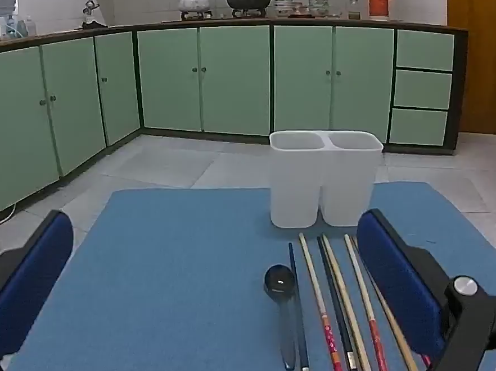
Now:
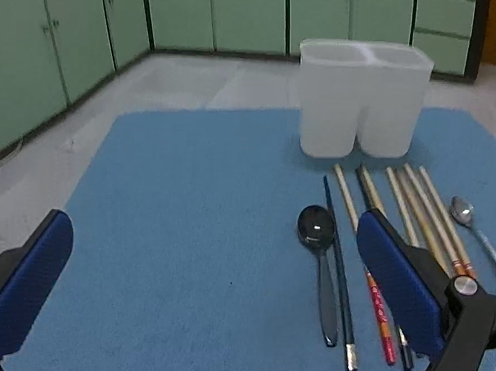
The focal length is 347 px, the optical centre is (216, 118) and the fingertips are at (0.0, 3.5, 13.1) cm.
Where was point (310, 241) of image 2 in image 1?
[274, 292]
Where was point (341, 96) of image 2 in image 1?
[298, 175]
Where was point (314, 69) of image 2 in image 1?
[280, 155]
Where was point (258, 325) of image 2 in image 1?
[230, 354]
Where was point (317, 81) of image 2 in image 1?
[283, 165]
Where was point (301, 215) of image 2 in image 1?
[268, 272]
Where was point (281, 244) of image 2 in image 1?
[251, 294]
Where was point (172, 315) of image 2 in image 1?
[159, 347]
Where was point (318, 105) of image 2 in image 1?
[284, 185]
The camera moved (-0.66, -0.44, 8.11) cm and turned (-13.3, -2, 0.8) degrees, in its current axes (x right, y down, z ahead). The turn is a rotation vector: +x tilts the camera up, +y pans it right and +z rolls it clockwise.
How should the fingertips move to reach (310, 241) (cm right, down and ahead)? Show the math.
Match in image 1: (274, 292)
Lens distortion: too large to triangulate
Depth by eye ~ 28.0 cm
Right of the camera ~ 8.2 cm
Down from the camera ~ 10.7 cm
From the fingertips = (right, down, depth) - fingertips = (8.2, 10.7, 28.0) - (0.0, 3.5, 13.1) = (8.2, 7.2, 14.9) cm
Between the fingers? no
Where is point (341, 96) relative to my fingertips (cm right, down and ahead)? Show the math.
Match in image 1: (298, 175)
Lens distortion: too large to triangulate
Depth by eye ~ 34.9 cm
Right of the camera ~ 13.3 cm
Down from the camera ~ -2.3 cm
From the fingertips = (right, down, depth) - fingertips = (13.3, -2.3, 34.9) - (0.0, 3.5, 13.1) = (13.3, -5.8, 21.8) cm
Between the fingers? no
